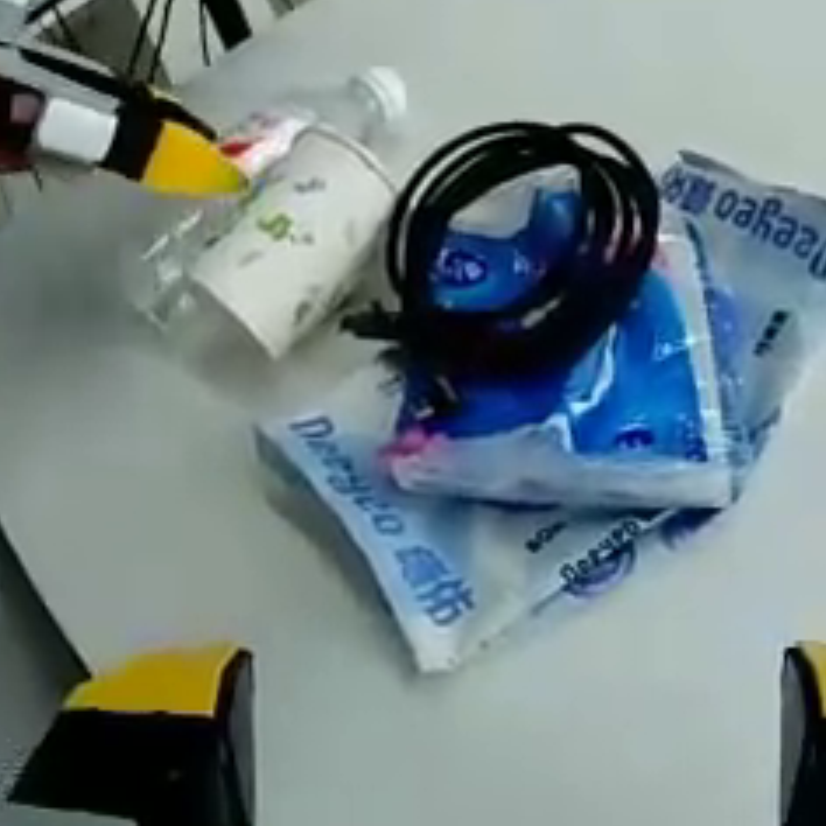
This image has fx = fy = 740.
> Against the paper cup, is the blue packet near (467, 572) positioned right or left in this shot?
right
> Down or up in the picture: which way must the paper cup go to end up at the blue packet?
down
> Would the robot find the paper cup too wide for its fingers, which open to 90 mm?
No
